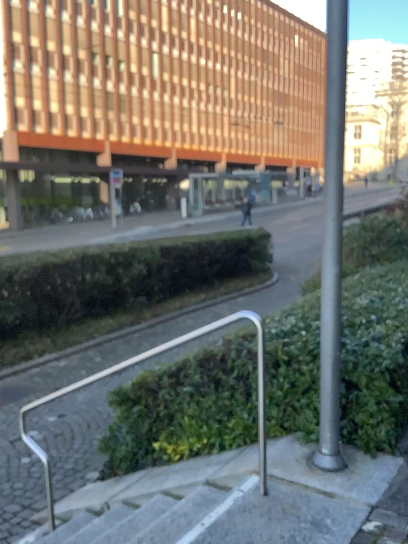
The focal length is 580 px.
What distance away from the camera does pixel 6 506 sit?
461cm

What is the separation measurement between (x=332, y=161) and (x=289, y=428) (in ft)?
5.78

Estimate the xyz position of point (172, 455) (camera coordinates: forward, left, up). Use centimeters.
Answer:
(436, 24, -138)

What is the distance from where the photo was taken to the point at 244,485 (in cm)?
310

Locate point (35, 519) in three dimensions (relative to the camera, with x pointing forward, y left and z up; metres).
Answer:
(4.57, 1.31, -1.94)

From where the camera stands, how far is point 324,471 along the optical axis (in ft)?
10.8

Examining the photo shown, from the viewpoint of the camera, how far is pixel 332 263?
10.8ft

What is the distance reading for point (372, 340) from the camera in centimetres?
396

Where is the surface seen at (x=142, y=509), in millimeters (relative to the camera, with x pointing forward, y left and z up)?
(3514, 370, -1434)

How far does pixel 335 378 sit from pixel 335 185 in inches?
43.8

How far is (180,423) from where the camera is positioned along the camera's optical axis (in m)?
4.34

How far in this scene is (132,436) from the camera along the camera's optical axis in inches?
185

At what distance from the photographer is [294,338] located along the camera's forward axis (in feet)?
13.0

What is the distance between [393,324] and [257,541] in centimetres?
207

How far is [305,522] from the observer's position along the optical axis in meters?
2.79
